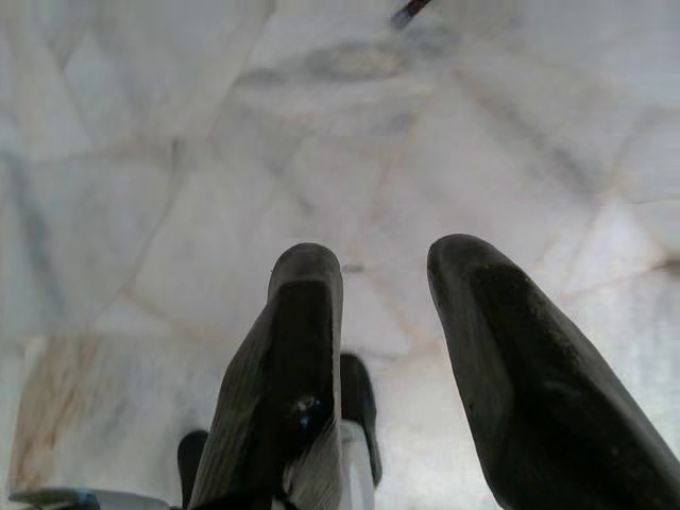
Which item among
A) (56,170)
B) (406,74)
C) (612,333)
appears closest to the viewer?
(612,333)

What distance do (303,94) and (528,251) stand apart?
0.452 metres

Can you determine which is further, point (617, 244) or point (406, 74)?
point (406, 74)

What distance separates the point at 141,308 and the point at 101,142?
1.152 feet

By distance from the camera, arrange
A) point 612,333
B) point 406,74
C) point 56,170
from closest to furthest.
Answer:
point 612,333
point 406,74
point 56,170

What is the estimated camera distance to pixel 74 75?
0.848 m

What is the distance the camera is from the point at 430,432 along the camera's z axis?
627 millimetres

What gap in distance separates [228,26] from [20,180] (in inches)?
20.09

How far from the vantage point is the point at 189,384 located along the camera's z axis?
26.82 inches

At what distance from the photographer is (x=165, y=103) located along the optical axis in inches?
32.04

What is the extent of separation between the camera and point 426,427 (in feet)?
2.064

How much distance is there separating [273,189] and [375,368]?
1.085ft

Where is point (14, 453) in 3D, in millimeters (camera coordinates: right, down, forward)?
(-545, 332, 712)

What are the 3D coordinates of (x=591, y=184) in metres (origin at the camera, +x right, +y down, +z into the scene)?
(0.380, -0.105, 0.646)

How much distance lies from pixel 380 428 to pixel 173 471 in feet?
1.092

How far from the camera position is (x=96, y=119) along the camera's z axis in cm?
83.3

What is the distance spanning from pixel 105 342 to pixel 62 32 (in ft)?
2.099

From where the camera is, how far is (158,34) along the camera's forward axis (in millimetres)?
840

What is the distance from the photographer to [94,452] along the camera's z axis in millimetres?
691

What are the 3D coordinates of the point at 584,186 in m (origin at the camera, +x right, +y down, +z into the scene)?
(0.371, -0.102, 0.647)

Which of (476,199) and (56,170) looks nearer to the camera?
(476,199)

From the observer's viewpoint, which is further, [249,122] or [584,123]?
[249,122]

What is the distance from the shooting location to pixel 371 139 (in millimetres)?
699
